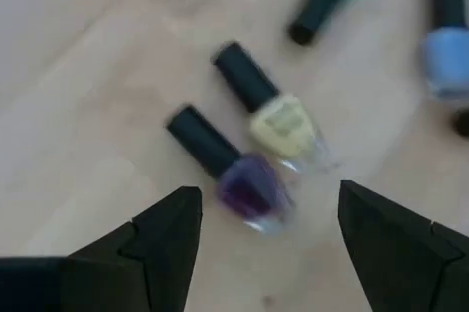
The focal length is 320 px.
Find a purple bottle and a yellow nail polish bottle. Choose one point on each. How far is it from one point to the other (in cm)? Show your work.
Purple bottle: at (251, 190), depth ≈ 12.0 cm
Yellow nail polish bottle: at (285, 131), depth ≈ 13.6 cm
Offset in the image plane ≈ 2.7 cm
Depth offset = 13.6 − 12.0 = 1.6 cm
Total distance = √(offset in the image plane² + depth offset²) = √(2.7² + 1.6²) = 3.1 cm
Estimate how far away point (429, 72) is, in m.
0.151
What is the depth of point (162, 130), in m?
0.139
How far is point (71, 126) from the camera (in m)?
0.135
